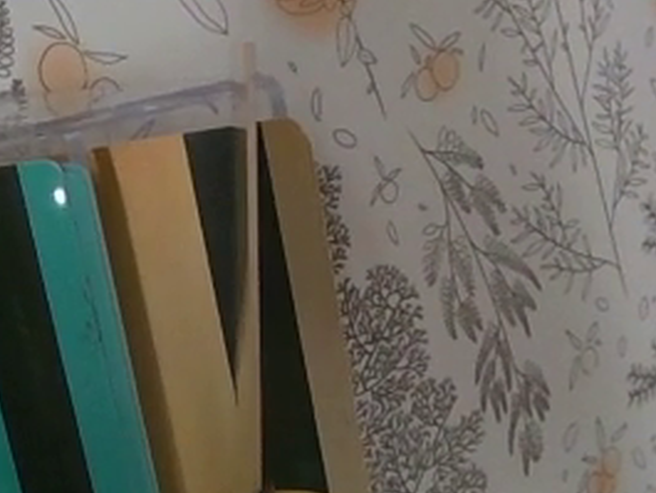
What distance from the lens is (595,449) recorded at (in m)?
0.316

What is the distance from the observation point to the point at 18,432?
15.1 centimetres

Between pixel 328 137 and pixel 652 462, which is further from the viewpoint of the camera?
pixel 652 462

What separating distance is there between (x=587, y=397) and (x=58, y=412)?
204 mm

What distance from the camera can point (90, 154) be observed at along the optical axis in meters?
0.145

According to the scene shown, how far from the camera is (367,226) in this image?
0.819 feet

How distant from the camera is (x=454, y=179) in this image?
0.872 feet

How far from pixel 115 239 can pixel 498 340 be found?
157 millimetres

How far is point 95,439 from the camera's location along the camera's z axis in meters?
0.150

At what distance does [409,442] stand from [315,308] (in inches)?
4.63

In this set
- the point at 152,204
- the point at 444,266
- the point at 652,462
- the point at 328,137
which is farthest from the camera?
the point at 652,462

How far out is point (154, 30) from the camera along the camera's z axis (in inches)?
8.14

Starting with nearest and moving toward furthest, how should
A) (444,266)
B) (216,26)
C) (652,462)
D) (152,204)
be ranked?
(152,204) → (216,26) → (444,266) → (652,462)

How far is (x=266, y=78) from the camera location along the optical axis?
0.740 feet

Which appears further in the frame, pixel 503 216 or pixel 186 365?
pixel 503 216

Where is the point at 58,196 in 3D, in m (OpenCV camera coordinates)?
(-0.040, -0.007, 0.139)

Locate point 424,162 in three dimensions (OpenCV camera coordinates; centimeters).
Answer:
(2.5, -2.2, 25.8)

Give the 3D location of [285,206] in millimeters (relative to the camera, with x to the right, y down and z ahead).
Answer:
(-7, -6, 154)

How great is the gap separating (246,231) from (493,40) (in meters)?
0.139

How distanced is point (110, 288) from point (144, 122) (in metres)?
0.072

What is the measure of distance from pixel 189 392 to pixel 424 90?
0.123 m

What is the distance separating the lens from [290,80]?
0.230 meters
